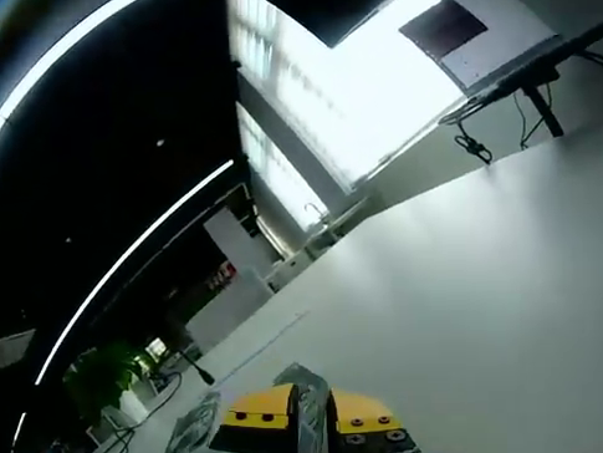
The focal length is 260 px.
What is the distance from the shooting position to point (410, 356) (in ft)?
0.504

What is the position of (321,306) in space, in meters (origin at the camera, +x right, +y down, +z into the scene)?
(0.032, 0.131, 0.419)

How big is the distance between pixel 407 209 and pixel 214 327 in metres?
0.941

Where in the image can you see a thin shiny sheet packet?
(308,391)

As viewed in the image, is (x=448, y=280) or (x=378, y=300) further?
(x=378, y=300)

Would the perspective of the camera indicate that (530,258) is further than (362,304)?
No

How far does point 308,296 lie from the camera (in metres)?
0.549

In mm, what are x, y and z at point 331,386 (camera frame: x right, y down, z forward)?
(23, 130, 186)

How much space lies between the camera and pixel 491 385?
0.084 meters

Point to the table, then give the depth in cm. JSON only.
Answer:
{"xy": [532, 304], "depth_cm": 10.4}

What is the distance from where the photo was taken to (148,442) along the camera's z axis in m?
0.340

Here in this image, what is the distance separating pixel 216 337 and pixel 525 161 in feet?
3.994

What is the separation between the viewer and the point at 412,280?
0.858ft

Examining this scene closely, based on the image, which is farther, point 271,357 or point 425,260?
point 271,357

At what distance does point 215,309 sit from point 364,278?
36.40 inches

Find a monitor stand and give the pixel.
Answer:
[532, 80]

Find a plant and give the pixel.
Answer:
(97,378)

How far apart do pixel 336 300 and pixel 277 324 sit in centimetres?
19.0

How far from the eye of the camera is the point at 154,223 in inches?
143.72

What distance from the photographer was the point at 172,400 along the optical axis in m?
0.566

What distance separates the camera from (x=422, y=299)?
0.698 feet
